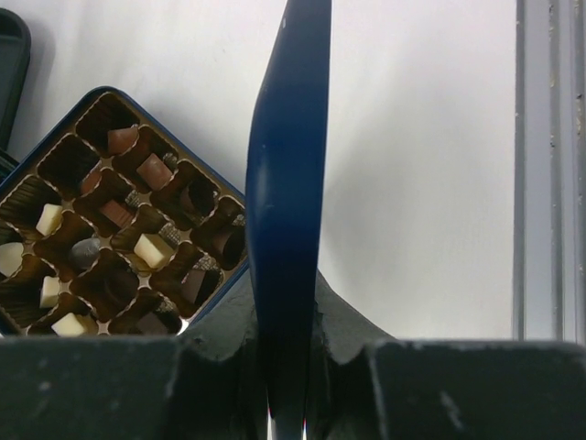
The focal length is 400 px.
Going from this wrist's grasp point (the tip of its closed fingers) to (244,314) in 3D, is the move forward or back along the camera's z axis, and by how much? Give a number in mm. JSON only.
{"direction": "back", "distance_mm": 60}

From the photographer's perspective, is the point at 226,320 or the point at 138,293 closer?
the point at 226,320

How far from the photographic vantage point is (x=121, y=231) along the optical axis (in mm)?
307

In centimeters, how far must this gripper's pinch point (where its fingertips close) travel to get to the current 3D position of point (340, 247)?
17.6

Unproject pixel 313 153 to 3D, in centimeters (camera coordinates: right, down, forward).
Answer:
(0.3, -1.1, 6.4)

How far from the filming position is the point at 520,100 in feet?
1.091

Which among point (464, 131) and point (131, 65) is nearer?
point (464, 131)

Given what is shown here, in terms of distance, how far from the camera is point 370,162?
0.332 meters

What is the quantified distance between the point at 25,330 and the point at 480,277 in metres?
0.344

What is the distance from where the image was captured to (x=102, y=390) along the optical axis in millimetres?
31

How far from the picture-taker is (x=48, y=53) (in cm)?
37.6

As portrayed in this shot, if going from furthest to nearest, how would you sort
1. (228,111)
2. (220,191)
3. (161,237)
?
(228,111), (161,237), (220,191)

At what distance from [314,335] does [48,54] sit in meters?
0.423

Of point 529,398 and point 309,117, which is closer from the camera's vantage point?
point 529,398

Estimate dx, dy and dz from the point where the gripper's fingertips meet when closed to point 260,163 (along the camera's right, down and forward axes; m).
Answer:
(-0.003, -0.026, -0.085)

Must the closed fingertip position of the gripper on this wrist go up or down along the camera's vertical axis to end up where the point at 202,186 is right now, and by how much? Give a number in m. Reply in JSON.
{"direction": "up", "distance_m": 0.044}

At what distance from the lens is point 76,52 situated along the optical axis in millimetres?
374

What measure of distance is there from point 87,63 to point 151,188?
156 millimetres

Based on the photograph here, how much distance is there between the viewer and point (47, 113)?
0.364m

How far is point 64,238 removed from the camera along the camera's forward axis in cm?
31.7

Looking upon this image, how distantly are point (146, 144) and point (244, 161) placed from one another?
8.1 cm

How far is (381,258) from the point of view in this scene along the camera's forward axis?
317 mm

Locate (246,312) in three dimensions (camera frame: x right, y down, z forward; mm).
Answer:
(-11, 21, 92)

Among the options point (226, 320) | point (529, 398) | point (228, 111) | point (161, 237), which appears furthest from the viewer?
point (228, 111)

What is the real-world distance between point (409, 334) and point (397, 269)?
0.166 feet

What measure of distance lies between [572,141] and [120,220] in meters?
0.374

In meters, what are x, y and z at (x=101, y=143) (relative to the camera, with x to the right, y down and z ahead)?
(-0.159, -0.063, 0.325)
